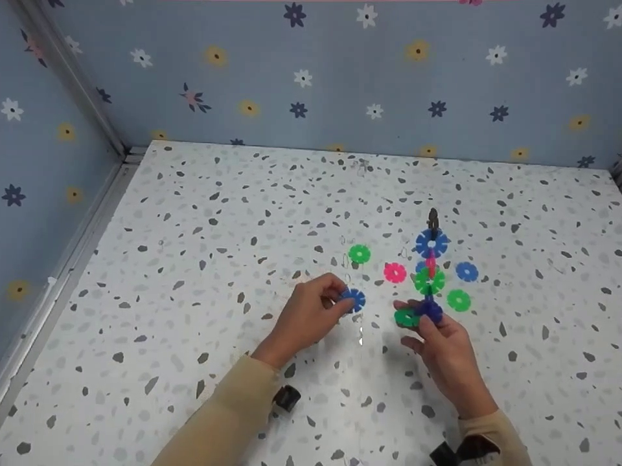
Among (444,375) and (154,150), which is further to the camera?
(154,150)

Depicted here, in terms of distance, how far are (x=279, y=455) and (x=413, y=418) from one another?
198 millimetres

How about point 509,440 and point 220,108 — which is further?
point 220,108

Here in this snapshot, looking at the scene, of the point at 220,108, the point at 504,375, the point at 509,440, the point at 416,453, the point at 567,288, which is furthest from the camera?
the point at 220,108

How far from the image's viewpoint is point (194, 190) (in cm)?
76.0

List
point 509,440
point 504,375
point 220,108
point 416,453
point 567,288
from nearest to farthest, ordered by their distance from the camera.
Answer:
point 509,440, point 416,453, point 504,375, point 567,288, point 220,108

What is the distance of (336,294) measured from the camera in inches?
19.76

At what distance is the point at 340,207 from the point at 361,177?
9.8 cm

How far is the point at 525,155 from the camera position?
0.761 metres

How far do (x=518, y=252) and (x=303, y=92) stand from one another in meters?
0.542

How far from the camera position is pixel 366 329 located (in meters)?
0.571

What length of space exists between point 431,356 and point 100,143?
0.826 m

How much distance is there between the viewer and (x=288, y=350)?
17.28 inches

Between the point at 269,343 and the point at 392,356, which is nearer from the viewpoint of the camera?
the point at 269,343

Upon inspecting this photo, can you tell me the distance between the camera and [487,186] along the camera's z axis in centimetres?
74.2

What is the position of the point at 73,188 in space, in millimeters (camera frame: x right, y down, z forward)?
(-493, -94, 763)

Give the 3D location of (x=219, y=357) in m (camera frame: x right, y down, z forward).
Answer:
(-0.145, 0.200, 0.558)

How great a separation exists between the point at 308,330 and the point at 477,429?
0.239 meters

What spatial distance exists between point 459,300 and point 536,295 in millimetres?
148

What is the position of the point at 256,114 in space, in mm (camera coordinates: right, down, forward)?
(-117, -262, 767)

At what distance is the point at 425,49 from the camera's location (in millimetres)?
617

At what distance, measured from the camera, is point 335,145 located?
805 mm

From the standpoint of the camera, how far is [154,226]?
70.9cm
